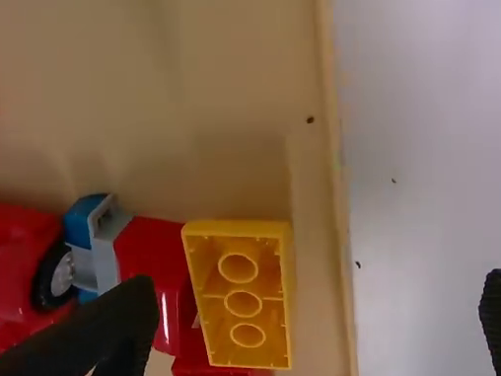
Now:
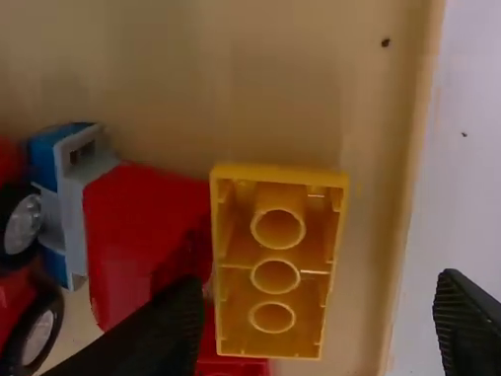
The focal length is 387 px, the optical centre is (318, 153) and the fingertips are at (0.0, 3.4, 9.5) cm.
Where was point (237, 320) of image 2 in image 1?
[221, 338]
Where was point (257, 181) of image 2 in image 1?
[216, 235]
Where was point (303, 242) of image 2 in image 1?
[258, 277]
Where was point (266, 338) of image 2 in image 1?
[247, 351]
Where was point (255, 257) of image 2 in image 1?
[226, 289]
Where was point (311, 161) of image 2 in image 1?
[268, 208]
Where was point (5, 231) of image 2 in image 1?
[51, 280]
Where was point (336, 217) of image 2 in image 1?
[278, 258]
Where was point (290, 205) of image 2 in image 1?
[244, 251]
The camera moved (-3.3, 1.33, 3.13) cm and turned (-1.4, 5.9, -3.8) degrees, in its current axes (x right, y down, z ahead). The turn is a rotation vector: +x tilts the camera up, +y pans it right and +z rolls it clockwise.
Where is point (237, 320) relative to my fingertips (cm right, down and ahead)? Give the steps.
In image 1: (221, 338)
Lens distortion: small
Without the rotation = (221, 338) rotated by (1.4, -5.9, 3.8) degrees = (167, 324)
Shift in x = 167 - 237 = -70 px
Pixels from centre = 167 - 318 = -151 px
Depth = (focal length × move right - pixels from centre × move ahead) / shift = (387 × (-3.3) - (-151) × 3.13) / (-70) = (-1277.1 - (-472.63)) / (-70) = -804.47 / (-70) = 11.5 cm
Right of the camera = (x - centre x) × depth / focal length = (237 - 318) × 11.5 / 387 = -2.4 cm
Down from the camera = (y - centre y) × depth / focal length = (320 - 153) × 11.5 / 387 = 5.0 cm
Offset = (right, down, depth) - fingertips = (-2.4, 5.0, 11.5) - (0.0, 3.4, 9.5) = (-2.4, 1.6, 2.0) cm
If I closed now, would that point be between the fingertips? no
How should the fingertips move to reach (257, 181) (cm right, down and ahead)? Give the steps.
In image 1: (216, 235)
Lens distortion: small
Without the rotation = (216, 235) rotated by (1.4, -5.9, 3.8) degrees = (168, 219)
Shift in x = 168 - 257 = -89 px
Pixels from centre = 168 - 318 = -150 px
Depth = (focal length × move right - pixels from centre × move ahead) / shift = (387 × (-3.3) - (-150) × 3.13) / (-89) = (-1277.1 - (-469.5)) / (-89) = -807.6 / (-89) = 9.1 cm
Right of the camera = (x - centre x) × depth / focal length = (257 - 318) × 9.1 / 387 = -1.4 cm
Down from the camera = (y - centre y) × depth / focal length = (181 - 153) × 9.1 / 387 = 0.7 cm
Offset = (right, down, depth) - fingertips = (-1.4, 0.7, 9.1) - (0.0, 3.4, 9.5) = (-1.4, -2.7, -0.4) cm
If I closed now, would that point be between the fingertips? no
